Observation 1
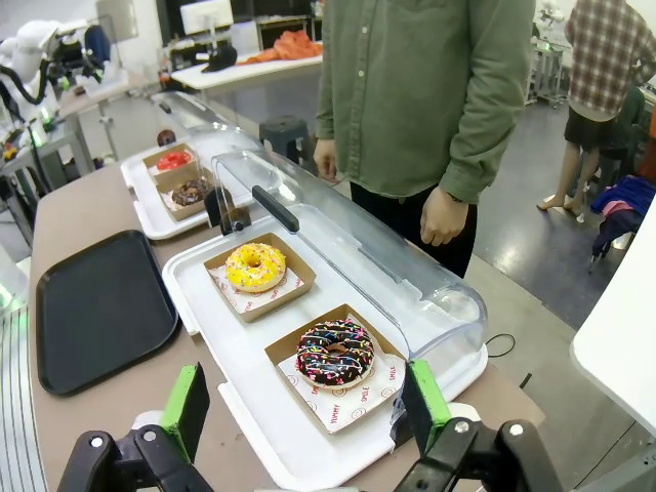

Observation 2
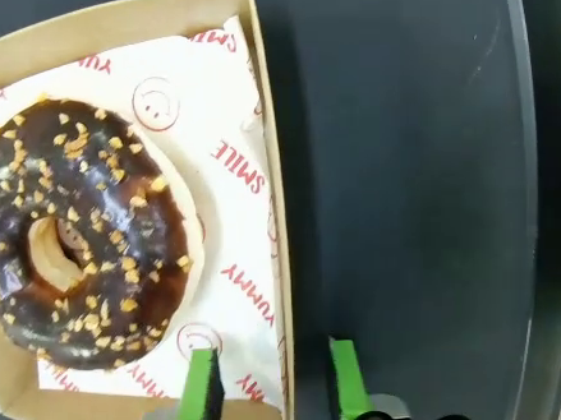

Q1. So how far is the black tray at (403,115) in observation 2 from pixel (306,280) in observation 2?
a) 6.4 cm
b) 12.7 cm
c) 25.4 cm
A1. a

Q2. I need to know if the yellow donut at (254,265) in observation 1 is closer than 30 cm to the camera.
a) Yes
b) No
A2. b

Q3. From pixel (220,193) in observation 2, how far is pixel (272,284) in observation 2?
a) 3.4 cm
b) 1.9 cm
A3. a

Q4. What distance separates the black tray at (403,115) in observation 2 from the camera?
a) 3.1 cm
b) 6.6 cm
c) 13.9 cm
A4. c

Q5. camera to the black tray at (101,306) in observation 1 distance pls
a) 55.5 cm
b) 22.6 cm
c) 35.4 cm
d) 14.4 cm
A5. a

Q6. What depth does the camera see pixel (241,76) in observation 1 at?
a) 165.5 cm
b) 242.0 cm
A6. a

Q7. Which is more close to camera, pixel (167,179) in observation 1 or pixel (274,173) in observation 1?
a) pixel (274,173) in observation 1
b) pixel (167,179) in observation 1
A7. a

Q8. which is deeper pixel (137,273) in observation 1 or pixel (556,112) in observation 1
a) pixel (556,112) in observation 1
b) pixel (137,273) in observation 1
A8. a

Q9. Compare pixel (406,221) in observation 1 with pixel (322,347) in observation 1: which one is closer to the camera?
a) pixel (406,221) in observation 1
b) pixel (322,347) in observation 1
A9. b

